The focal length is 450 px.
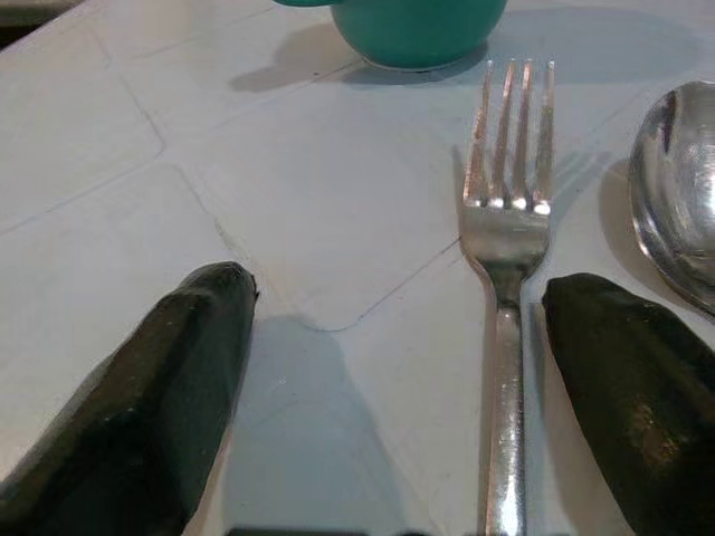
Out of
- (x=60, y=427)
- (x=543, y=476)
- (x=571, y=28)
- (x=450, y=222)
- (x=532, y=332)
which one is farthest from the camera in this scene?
(x=571, y=28)

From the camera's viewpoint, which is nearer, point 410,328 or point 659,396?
point 659,396

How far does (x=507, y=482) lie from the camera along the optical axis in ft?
0.260

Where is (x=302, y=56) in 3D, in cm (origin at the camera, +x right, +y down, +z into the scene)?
(-2.3, -9.3, 20.6)

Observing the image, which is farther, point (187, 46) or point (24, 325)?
point (187, 46)

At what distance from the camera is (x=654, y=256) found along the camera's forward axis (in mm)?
110

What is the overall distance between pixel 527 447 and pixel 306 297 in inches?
2.31

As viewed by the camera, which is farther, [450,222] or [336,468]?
[450,222]

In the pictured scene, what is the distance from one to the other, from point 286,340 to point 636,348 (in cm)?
7.0

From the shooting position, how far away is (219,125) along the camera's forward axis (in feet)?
0.556

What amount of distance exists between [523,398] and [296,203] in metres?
0.081

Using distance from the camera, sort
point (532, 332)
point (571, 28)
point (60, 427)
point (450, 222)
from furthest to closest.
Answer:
point (571, 28) > point (450, 222) > point (532, 332) > point (60, 427)

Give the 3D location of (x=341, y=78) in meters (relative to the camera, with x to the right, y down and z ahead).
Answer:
(-0.005, -0.076, 0.187)

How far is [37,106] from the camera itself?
19.3 cm

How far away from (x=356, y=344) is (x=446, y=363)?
2.1cm

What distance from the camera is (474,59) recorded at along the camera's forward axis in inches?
7.43

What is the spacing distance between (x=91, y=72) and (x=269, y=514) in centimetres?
21.8

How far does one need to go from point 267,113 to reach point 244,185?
0.045 metres

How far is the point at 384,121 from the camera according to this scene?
0.162m

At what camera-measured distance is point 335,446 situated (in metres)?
0.090

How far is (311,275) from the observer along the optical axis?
0.116 metres

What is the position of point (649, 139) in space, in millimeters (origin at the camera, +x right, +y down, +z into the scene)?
(85, -35, 128)

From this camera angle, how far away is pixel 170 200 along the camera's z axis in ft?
0.462
